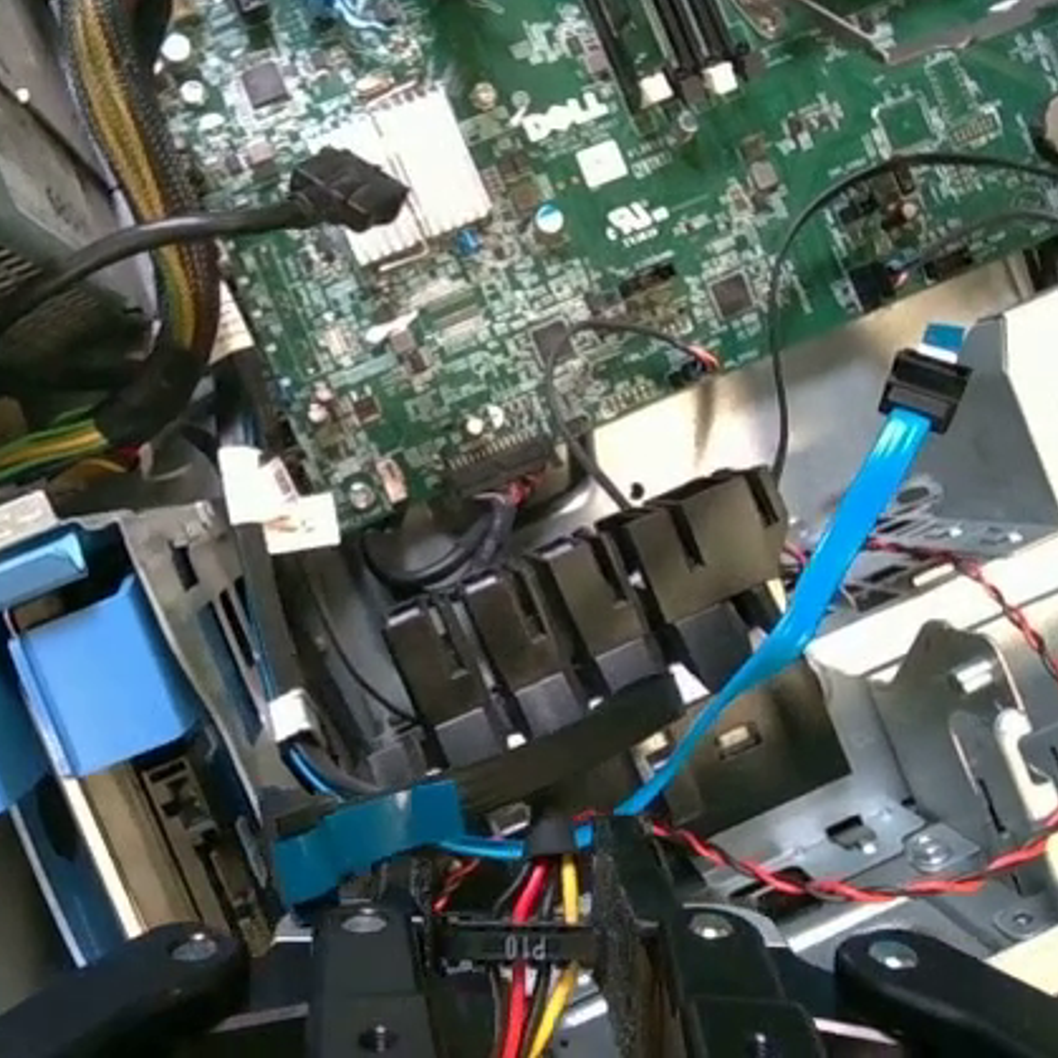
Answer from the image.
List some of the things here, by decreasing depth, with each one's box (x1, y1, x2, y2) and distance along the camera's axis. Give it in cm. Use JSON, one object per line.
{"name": "black plastic bracket", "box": [528, 535, 664, 692], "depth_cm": 23.5}
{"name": "black power connector", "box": [288, 146, 409, 232], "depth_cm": 23.5}
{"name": "black plastic bracket", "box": [462, 568, 588, 737], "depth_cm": 23.4}
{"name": "black plastic bracket", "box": [384, 598, 505, 768], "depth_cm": 23.4}
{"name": "blue flat cable", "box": [444, 409, 932, 861], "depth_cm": 19.6}

